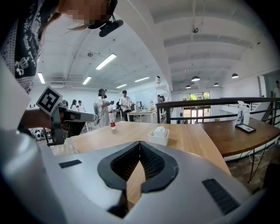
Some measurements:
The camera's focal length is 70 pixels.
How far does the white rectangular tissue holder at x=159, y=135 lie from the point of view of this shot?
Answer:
401 mm
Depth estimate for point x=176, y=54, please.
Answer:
2686 mm
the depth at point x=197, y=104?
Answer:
681 mm
